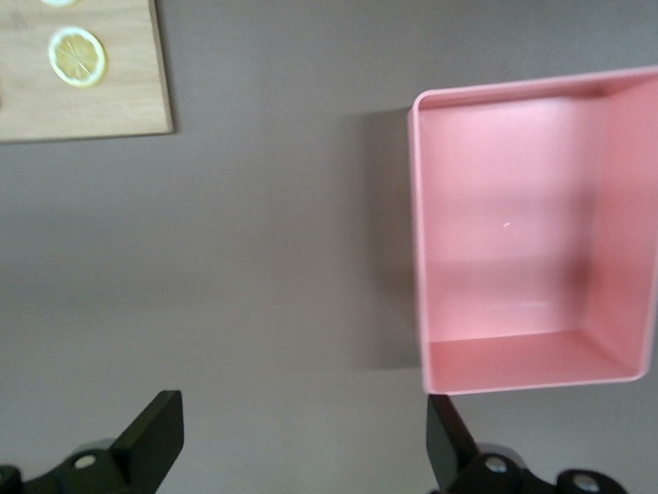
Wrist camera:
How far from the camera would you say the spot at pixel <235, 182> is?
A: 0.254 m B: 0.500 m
B
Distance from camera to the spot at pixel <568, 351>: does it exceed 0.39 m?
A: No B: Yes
B
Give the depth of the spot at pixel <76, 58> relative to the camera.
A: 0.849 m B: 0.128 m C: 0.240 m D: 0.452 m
D
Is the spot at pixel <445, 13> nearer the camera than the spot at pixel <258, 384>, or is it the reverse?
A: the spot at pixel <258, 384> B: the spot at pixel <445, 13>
B
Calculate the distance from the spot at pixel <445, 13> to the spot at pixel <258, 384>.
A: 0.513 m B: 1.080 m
A
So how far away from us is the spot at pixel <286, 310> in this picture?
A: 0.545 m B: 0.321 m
A
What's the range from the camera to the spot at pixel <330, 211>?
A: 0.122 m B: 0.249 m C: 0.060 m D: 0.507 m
D
